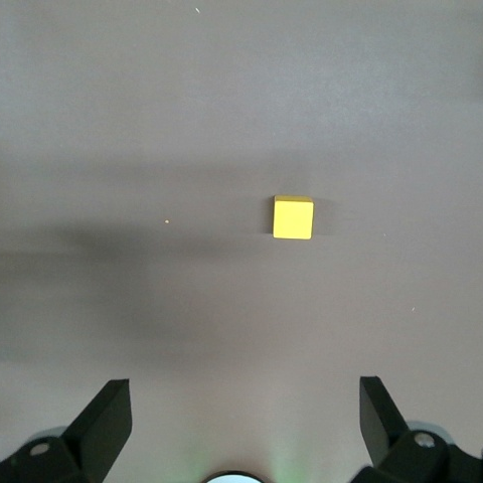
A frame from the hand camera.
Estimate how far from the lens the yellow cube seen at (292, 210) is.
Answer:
50.1 cm
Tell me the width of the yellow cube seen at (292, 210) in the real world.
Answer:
4.9 cm
